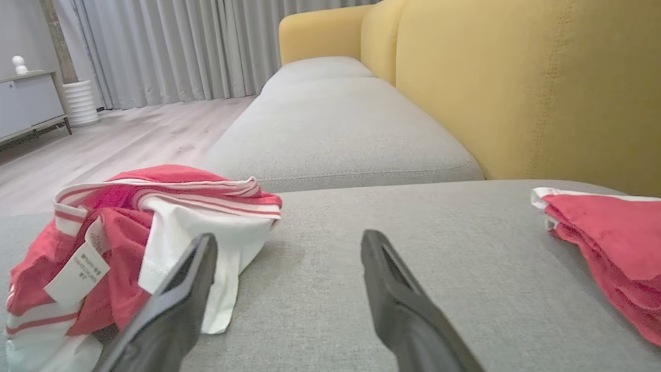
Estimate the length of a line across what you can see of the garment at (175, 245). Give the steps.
True size ~ 20.7 cm
Edge pixels: (8, 318), (279, 201)
Apparent size = sqrt((279 - 8)**2 + (318 - 201)**2) = 295 px
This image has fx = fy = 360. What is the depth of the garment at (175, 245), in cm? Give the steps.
Depth = focal length * true size / apparent size = 360 * 20.7 / 295 = 25.3 cm
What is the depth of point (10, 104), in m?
2.329
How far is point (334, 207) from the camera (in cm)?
41.3
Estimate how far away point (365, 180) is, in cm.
62.3
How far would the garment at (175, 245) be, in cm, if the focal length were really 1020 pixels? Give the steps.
Depth = focal length * true size / apparent size = 1020 * 20.7 / 295 = 71.6 cm
